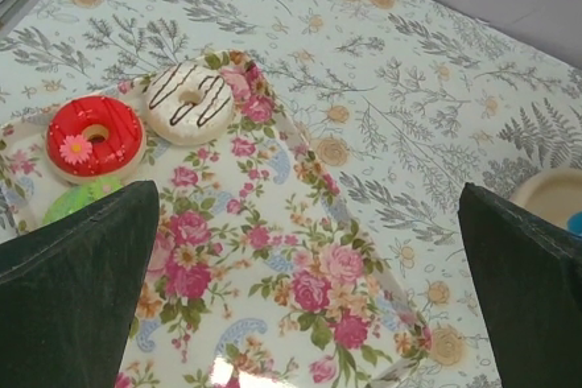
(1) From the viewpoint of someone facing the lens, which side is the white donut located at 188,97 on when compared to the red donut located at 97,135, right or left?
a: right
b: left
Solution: b: left
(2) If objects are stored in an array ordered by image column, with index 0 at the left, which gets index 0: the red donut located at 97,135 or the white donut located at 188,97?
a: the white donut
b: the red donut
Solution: b: the red donut
